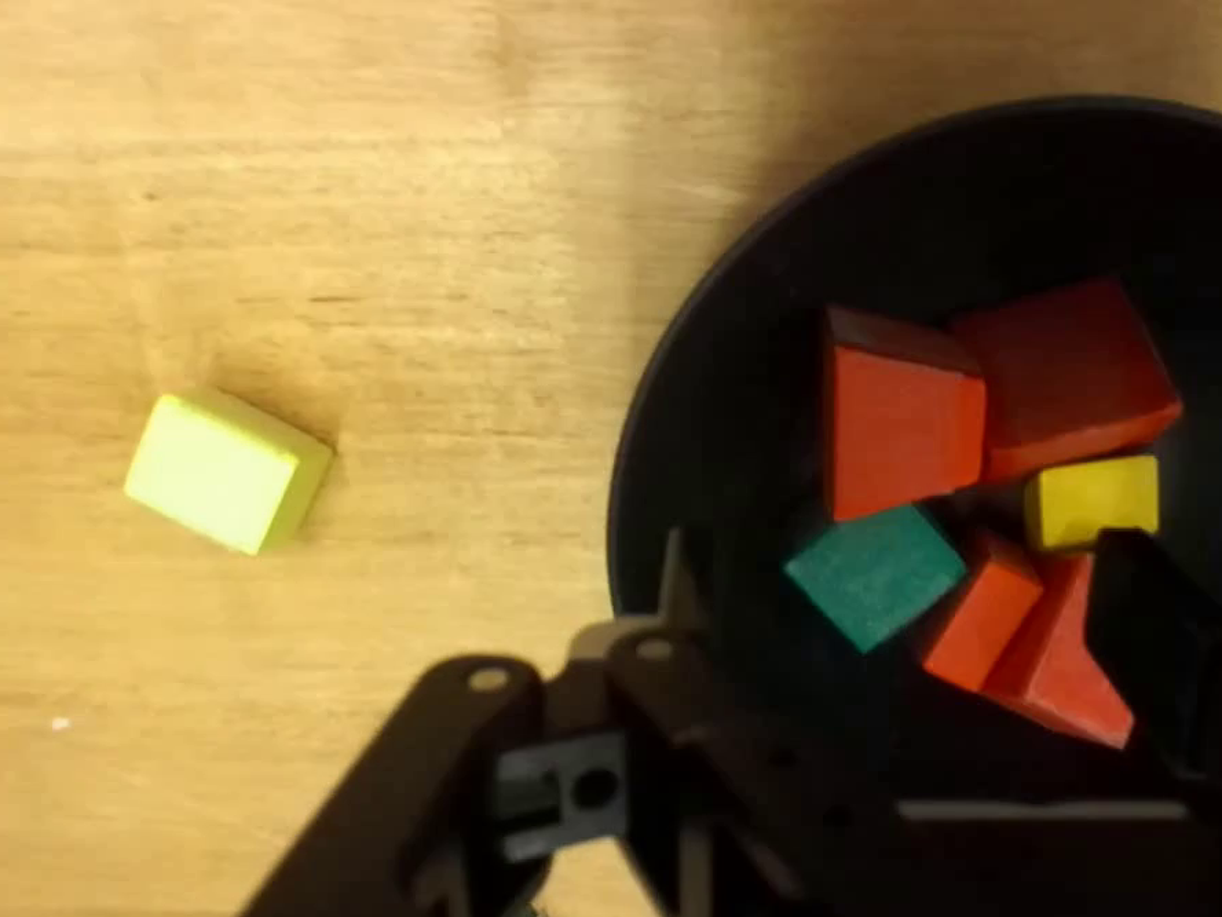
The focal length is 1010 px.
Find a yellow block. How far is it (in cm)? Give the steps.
Location: (213, 475)
Endpoints: (194, 532), (256, 406)
Size in the image = sqrt((256 - 194)**2 + (532 - 406)**2) = 140 px
Physical size ~ 3.3 cm
Depth = focal length * physical size / size in the image = 1010 * 3.3 / 140 = 23.8 cm
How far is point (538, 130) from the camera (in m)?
0.24
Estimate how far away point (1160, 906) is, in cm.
8.5
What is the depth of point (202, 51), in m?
0.23
